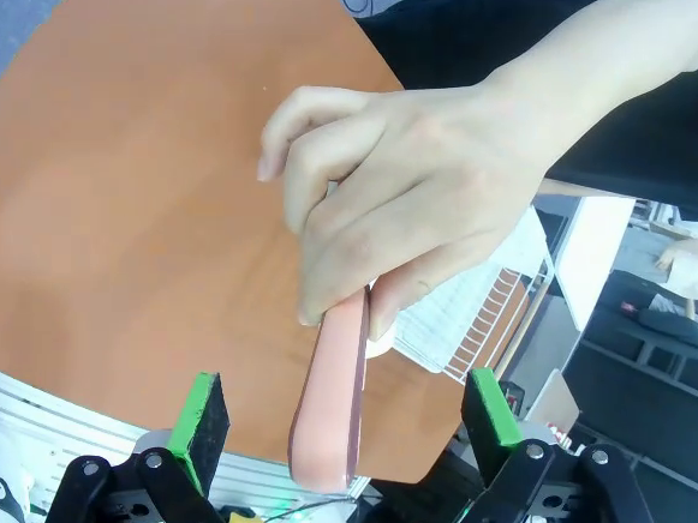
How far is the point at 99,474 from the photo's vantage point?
9.1 cm

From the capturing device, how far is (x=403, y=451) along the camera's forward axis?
94.0 centimetres

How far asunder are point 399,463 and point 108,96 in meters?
0.938

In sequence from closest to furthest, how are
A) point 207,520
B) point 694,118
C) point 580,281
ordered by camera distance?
1. point 207,520
2. point 694,118
3. point 580,281

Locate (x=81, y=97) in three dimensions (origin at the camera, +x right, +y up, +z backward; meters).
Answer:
(-0.261, 0.161, -0.349)

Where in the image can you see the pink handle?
(334, 400)

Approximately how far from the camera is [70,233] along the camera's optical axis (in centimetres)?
38.1

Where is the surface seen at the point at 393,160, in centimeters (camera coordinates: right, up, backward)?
(2.1, 4.7, -19.8)

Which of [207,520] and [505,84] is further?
[505,84]

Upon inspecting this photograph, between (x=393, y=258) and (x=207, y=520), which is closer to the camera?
(x=207, y=520)

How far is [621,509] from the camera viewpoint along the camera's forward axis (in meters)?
0.084

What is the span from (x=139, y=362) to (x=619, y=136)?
0.719 m

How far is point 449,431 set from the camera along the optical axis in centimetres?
106.5

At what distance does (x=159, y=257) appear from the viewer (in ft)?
1.497

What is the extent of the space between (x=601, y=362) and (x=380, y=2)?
4334mm

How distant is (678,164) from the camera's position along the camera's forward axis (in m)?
0.475

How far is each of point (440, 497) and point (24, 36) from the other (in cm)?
241.3

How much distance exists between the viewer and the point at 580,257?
1219mm
